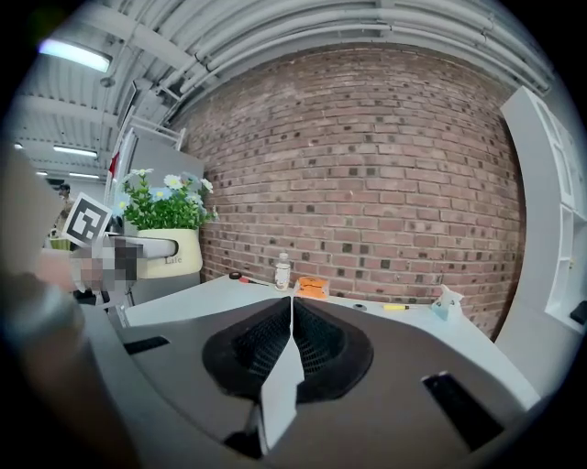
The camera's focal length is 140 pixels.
Looking at this photo, what's the depth of the surface at (x=298, y=315)?
=> 0.096 m
Depth of the surface at (x=381, y=279) from the viewer?
=> 0.547 m
I need to know: is the surface at (x=272, y=264) over 0.3 m from the camera?
=> Yes
I'd like to know the distance between the surface at (x=272, y=264) and the surface at (x=230, y=243).
=> 0.329 m
For this image, is the camera closer to the surface at (x=218, y=220) or not, when compared with the surface at (x=347, y=162)?
=> No
